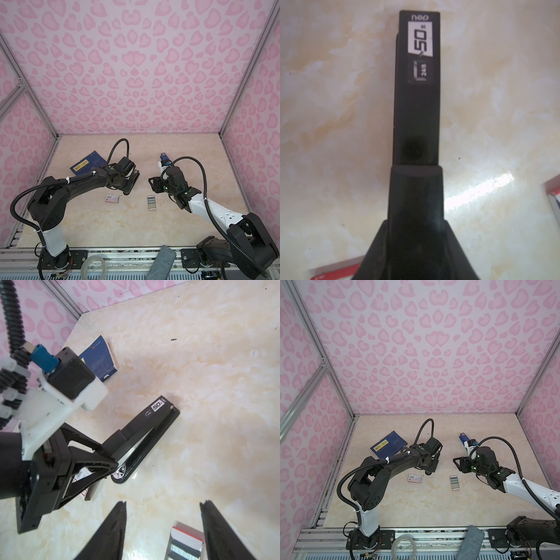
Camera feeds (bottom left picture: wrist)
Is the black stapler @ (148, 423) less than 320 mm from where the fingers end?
yes
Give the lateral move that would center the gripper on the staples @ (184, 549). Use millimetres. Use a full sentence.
The left-right offset of the staples @ (184, 549) with respect to the end effector is 27 mm right.
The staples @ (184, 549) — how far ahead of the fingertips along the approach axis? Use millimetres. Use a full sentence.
Depth-wise, along the approach, the staples @ (184, 549) lie in front of the fingers by 37 mm.
